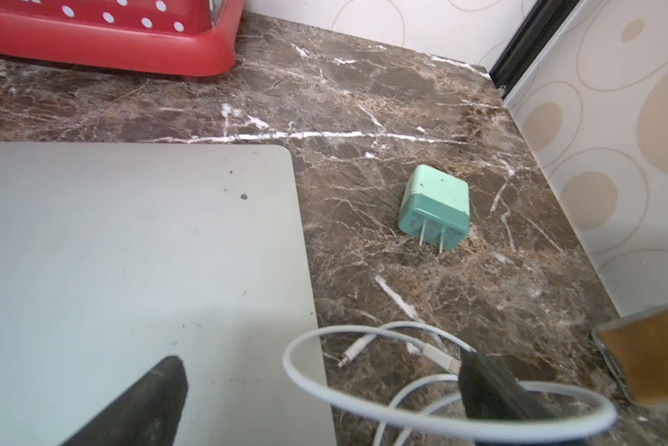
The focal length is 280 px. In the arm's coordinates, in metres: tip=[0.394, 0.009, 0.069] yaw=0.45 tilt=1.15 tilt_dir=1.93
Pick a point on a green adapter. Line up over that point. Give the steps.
Green adapter: at (434, 210)
Spot straight below the gripper: (304, 389)
Gap right in the picture: about 0.078 m
Gap up in the picture: about 0.095 m
Picture right, in the arm's axes = (cos(yaw), sin(yaw)) = (cos(0.45), sin(0.45)) = (0.900, 0.435)
Picture up, in the arm's axes = (-sin(yaw), cos(yaw)) = (-0.435, 0.900)
Move = gap right * picture right + gap up * picture up = 0.078 * (0.900, 0.435) + 0.095 * (-0.435, 0.900) = (0.029, 0.119) m
Goal = tip + move = (0.394, 0.009) + (0.029, 0.119) = (0.423, 0.128) m
Distance to move = sqrt(0.029^2 + 0.119^2) = 0.122 m
Lined up before moving (within 0.02 m)? 0.122 >= 0.02, so no
